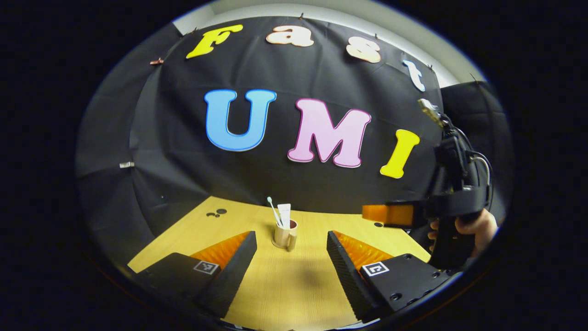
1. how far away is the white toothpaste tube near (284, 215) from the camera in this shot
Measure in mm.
510 millimetres
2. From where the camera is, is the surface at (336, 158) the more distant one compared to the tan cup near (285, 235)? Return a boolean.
true
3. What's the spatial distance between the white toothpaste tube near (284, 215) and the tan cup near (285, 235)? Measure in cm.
8.2 centimetres
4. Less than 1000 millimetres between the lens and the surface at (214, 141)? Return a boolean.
true
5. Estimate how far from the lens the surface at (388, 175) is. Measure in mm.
688 millimetres
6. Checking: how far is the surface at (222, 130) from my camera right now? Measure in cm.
57.4 centimetres
